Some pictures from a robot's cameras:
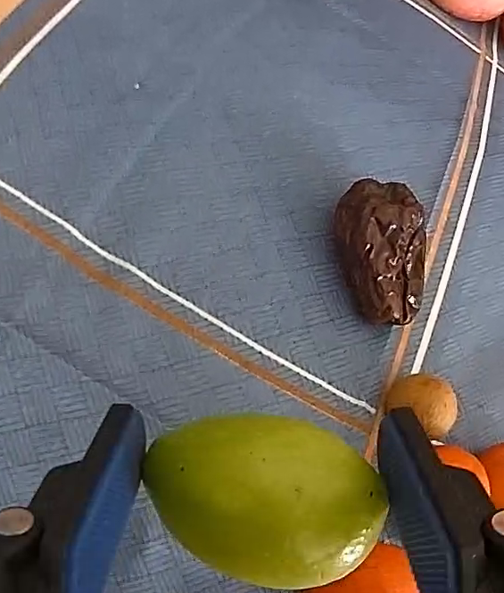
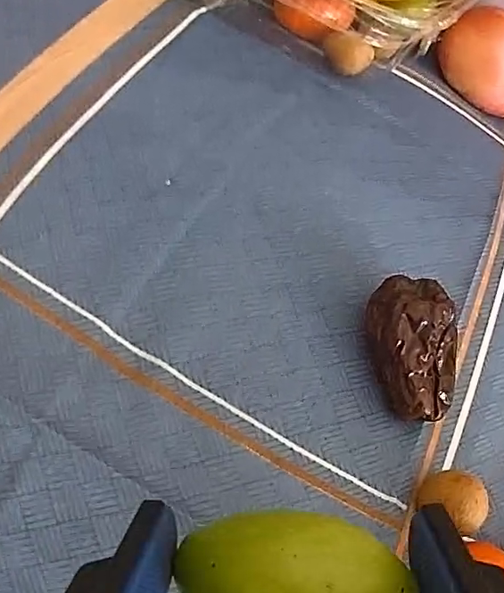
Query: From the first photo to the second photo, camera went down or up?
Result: up
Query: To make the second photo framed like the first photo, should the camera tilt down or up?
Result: down
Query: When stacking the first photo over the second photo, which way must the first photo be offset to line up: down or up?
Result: down
